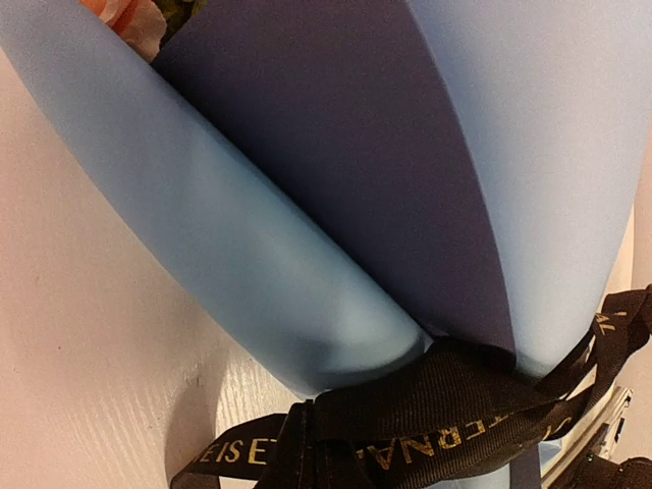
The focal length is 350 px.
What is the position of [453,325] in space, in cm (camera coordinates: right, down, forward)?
(3.3, 2.1, 7.8)

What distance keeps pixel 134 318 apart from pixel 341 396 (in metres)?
0.085

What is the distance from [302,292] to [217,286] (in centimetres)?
1.8

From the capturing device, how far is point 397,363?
8.0cm

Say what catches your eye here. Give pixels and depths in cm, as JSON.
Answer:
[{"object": "flowers", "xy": [127, 19], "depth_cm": 6.4}, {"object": "paper", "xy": [254, 255], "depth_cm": 6.5}]

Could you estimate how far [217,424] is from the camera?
13.3 cm

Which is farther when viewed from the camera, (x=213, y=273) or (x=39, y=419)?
(x=39, y=419)

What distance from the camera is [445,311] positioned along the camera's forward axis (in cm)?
7.5

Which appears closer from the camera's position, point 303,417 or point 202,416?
point 303,417

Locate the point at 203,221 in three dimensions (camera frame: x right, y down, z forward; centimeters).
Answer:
(-2.1, -0.3, 6.3)

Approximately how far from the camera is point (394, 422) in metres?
0.071

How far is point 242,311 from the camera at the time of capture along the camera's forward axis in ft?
0.237

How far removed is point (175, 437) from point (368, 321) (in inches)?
4.40

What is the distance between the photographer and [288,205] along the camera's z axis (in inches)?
2.65

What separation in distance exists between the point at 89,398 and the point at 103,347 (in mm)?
25

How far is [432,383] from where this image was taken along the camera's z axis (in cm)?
7.6

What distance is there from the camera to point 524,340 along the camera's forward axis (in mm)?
73
